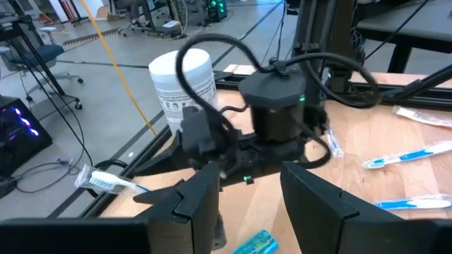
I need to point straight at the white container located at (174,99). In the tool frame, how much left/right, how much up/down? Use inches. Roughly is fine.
left 4, then down 1

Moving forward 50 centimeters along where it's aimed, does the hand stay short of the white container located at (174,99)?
Nope

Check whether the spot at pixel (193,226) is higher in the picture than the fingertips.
Nope

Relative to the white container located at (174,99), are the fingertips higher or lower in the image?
Lower

